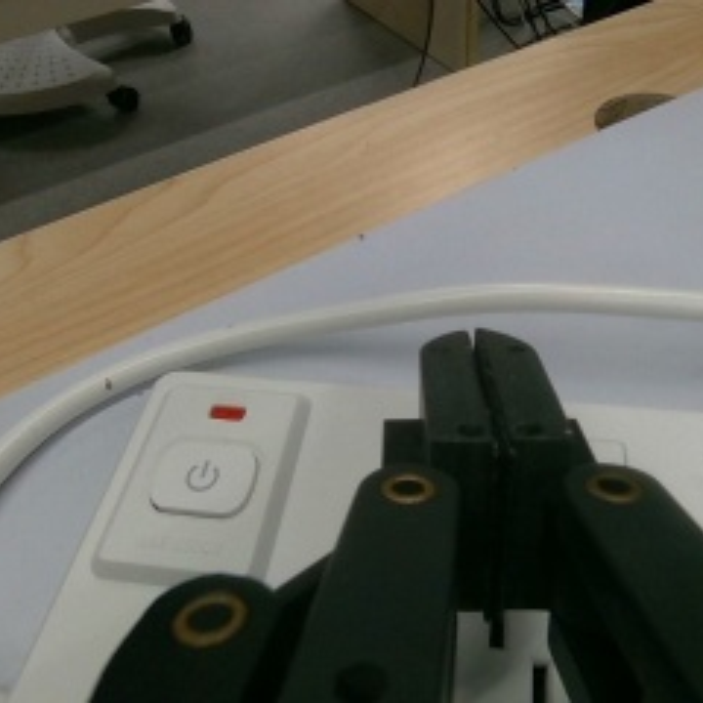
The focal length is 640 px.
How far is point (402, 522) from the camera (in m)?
0.064
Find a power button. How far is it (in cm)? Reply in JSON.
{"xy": [206, 470], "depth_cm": 11.1}
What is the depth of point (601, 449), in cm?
11.2
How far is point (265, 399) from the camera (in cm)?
12.1
